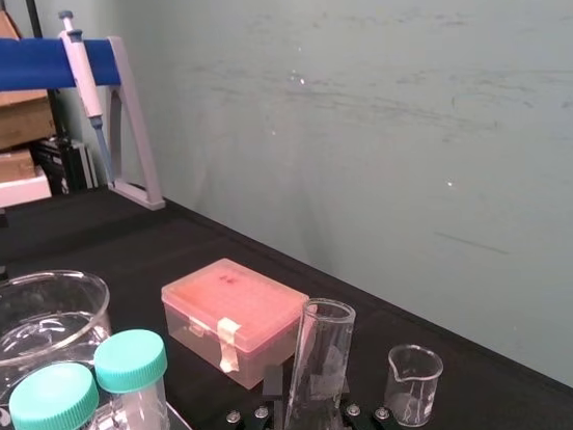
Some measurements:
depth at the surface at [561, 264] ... 57.6cm
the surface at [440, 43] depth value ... 61.4cm
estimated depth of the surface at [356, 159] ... 77.5cm
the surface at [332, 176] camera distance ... 82.7cm
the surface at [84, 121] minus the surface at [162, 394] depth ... 142.5cm
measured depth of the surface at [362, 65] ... 71.4cm
